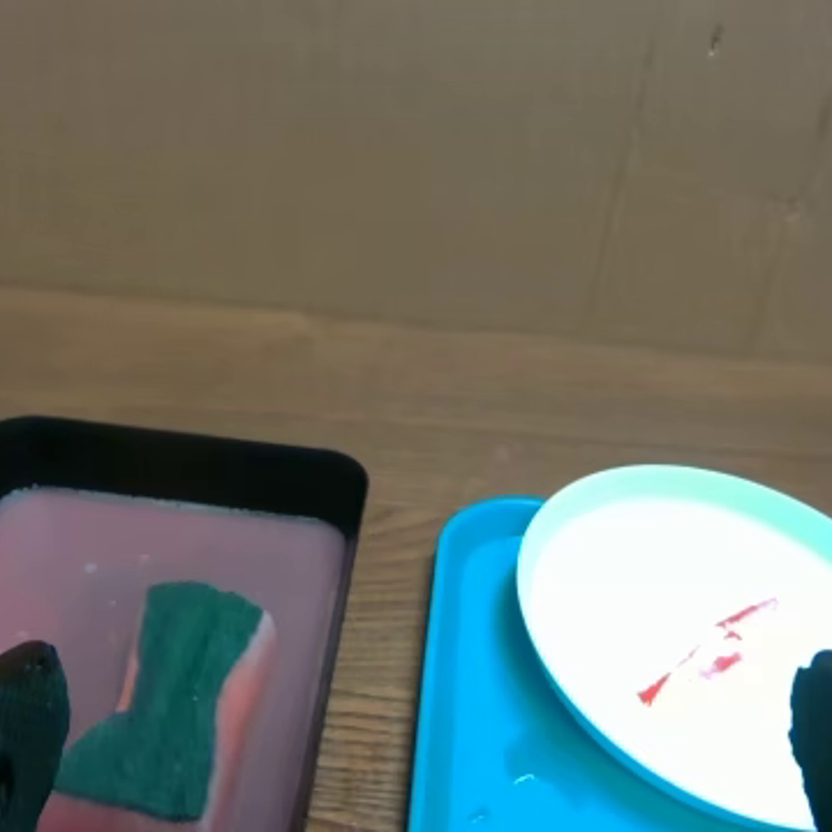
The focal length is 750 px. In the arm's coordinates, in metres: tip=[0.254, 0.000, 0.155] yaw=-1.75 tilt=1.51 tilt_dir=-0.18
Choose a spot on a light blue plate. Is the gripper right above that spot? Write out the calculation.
Light blue plate: at (729, 625)
Spot straight below the gripper: below the picture
Gap right in the picture ≈ 0.152 m
Gap up in the picture ≈ 0.178 m
Picture right, in the arm's axes = (cos(yaw), sin(yaw)) = (cos(-1.75), sin(-1.75)) = (-0.178, -0.984)
Picture up, in the arm's axes = (-sin(yaw), cos(yaw)) = (0.984, -0.178)
Move = gap right × picture right + gap up × picture up = 0.152 × (-0.178, -0.984) + 0.178 × (0.984, -0.178) = (0.148, -0.181) m
Goal = tip + move = (0.254, 0.000) + (0.148, -0.181) = (0.402, -0.181) m
Length of the move = √(0.148² + (-0.181)²) = 0.234 m
Lined up (within 0.02 m)? 0.234 ≥ 0.02, so no
